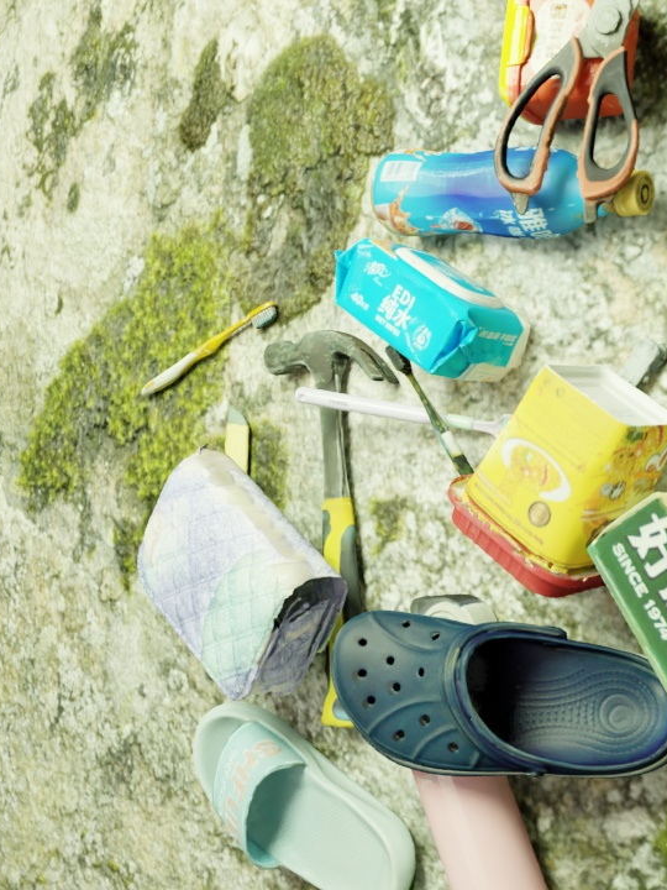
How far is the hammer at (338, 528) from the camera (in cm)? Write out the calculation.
Edges: (286, 340), (348, 728)
Real span parallel to the image plane ~ 32.0 cm
Span in pixels = sqrt((348 - 286)**2 + (728 - 340)**2) = 393 px
Focal length ~ 1130 px
Distance from the camera = focal length * real span / span in pixels = 1130 * 32.0 / 393 = 92.0 cm
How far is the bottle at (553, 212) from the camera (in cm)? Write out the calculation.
Edges: (367, 196), (654, 192)
Real span parallel to the image plane ~ 20.5 cm
Span in pixels = sqrt((654 - 367)**2 + (196 - 192)**2) = 287 px
Distance from the camera = focal length * real span / span in pixels = 1130 * 20.5 / 287 = 80.7 cm
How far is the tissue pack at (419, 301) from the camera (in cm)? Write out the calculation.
Edges: (338, 250), (514, 368)
Real span parallel to the image plane ~ 15.6 cm
Span in pixels = sqrt((514 - 338)**2 + (368 - 250)**2) = 212 px
Distance from the camera = focal length * real span / span in pixels = 1130 * 15.6 / 212 = 83.2 cm
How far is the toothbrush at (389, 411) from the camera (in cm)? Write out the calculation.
Edges: (295, 396), (502, 426)
Real span parallel to the image plane ~ 16.0 cm
Span in pixels = sqrt((502 - 295)**2 + (426 - 396)**2) = 209 px
Distance from the camera = focal length * real span / span in pixels = 1130 * 16.0 / 209 = 86.5 cm
